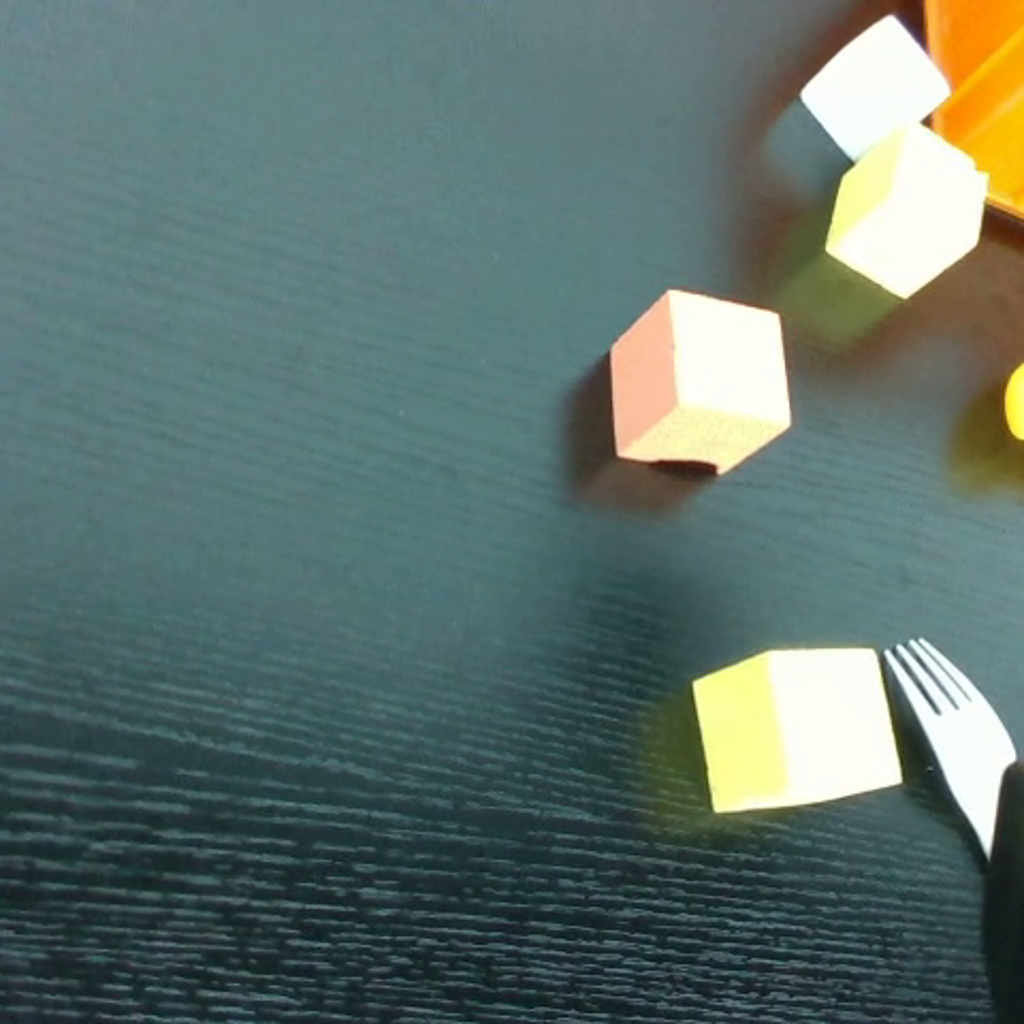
Would the orange cube at pixel [698, 368] have to move rightward in the picture to reach its centre? -> no
Going from the bottom of the image toward the top, which do you get to later: the yellow cube at pixel [794, 720] or the orange cube at pixel [698, 368]? -> the orange cube
Sweeping sideways from the photo's centre, which direction gets you to the yellow cube at pixel [794, 720] before you hit the edge, right or left? -> right
